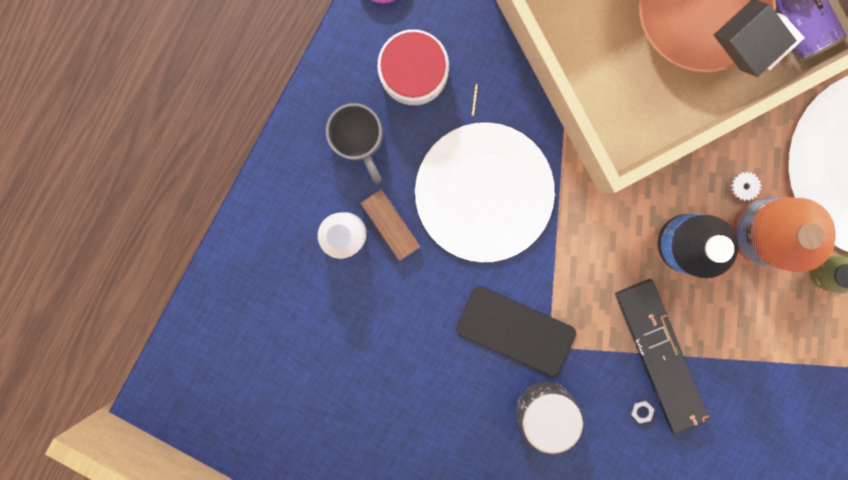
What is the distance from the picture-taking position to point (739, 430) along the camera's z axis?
8.586 feet

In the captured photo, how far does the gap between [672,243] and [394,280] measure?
1.242 ft

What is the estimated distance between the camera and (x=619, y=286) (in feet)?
8.573

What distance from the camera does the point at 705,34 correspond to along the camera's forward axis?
101.38 inches

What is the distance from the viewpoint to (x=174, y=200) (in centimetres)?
342.4

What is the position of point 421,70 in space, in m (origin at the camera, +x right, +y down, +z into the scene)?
(-0.003, -0.207, 2.471)

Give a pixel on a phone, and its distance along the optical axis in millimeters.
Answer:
(516, 331), 2606 millimeters

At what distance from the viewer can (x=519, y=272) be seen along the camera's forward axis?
8.575 feet

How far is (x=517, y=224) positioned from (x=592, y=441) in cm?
29.7

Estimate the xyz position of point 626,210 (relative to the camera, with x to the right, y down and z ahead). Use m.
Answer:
(0.261, -0.038, 2.611)

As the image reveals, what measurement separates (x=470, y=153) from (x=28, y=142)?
3.594 feet

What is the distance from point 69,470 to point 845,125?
1.511m

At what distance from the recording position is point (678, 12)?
101.67 inches

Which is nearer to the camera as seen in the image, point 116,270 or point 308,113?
point 308,113

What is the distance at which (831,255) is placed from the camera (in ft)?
8.435

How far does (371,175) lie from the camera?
2537 millimetres

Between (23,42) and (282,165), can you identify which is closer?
(282,165)
